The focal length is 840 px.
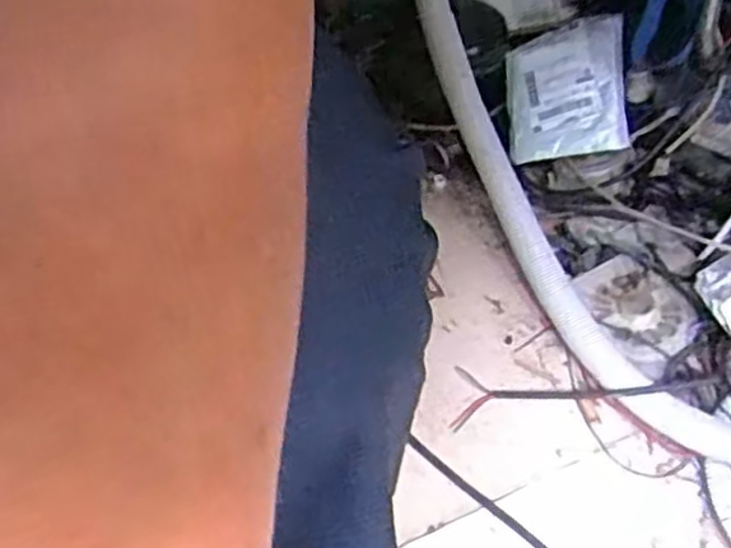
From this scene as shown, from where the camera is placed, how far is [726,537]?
68.7cm

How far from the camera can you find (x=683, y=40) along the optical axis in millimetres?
801

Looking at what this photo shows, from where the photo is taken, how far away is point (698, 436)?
71.9cm

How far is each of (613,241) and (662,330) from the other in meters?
0.101

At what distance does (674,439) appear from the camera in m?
0.729

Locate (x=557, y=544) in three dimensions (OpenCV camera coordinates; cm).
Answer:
(15.9, 22.4, 69.4)

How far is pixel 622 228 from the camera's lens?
0.841 meters

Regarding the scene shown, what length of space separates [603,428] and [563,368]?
69mm

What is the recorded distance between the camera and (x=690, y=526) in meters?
0.699

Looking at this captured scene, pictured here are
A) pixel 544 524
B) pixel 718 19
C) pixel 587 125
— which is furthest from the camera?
pixel 587 125

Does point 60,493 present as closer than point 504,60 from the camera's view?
Yes

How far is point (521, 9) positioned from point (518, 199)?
0.233 m

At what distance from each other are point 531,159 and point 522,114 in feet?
0.189

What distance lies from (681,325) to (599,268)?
0.329 ft

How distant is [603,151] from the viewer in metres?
0.842

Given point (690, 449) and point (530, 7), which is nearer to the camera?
point (690, 449)

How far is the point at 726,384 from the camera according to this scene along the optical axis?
0.743 meters

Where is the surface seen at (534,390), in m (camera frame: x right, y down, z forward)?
(0.158, 0.109, 0.784)

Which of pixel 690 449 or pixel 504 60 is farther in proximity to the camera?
pixel 504 60

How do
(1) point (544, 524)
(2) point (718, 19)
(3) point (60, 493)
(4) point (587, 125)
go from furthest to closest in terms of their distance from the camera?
(4) point (587, 125), (2) point (718, 19), (1) point (544, 524), (3) point (60, 493)

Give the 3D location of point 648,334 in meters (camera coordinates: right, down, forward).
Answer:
(0.277, 0.059, 0.817)

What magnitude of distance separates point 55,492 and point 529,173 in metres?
0.855

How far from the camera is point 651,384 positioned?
77.5cm
